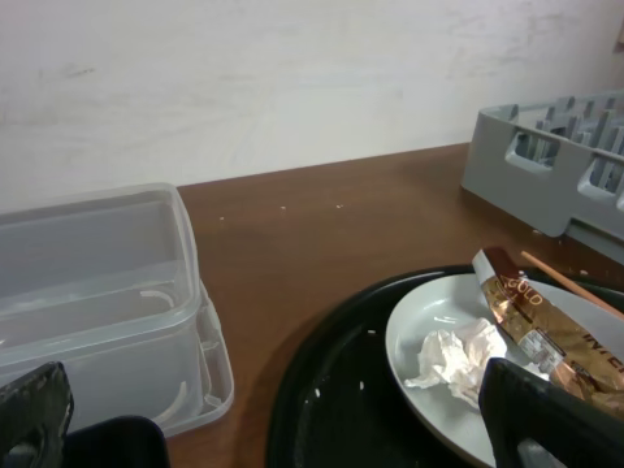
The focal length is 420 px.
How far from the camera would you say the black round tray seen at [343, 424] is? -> ~27.1 cm
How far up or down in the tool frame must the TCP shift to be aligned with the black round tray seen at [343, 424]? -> 15.7 cm down
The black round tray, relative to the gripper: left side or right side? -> right
